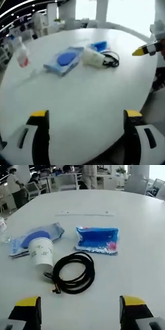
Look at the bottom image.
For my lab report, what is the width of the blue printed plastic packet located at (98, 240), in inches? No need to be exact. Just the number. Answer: 3
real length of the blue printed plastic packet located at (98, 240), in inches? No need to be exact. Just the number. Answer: 5
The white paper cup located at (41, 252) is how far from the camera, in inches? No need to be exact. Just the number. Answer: 9
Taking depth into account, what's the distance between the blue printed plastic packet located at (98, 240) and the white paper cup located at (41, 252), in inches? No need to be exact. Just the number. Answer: 6
